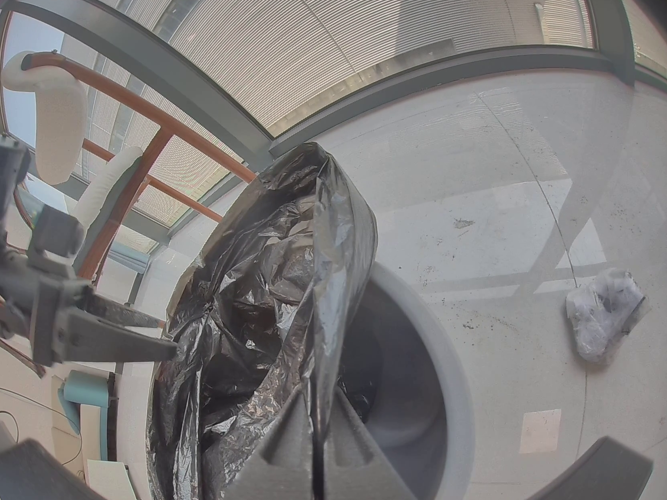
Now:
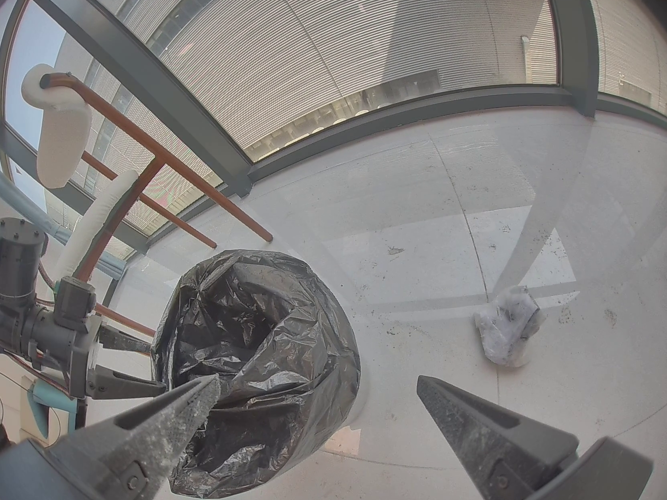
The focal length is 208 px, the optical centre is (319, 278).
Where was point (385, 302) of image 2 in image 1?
[459, 287]
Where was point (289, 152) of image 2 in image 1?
[315, 121]
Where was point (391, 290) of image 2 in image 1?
[465, 272]
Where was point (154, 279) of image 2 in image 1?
[178, 271]
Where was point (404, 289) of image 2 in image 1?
[480, 271]
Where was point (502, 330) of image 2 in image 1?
[600, 322]
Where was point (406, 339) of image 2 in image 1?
[488, 334]
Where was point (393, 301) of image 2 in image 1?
[469, 287]
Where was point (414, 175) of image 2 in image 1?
[469, 136]
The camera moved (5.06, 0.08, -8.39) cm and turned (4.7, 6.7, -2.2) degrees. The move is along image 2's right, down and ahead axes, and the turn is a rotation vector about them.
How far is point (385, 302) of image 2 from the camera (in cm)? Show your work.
Same point in image 1: (459, 287)
Lens distortion: too large to triangulate
Estimated depth ≈ 38.2 cm
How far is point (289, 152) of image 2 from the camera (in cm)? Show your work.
Same point in image 1: (315, 121)
Lens distortion: too large to triangulate
Estimated depth ≈ 77.8 cm
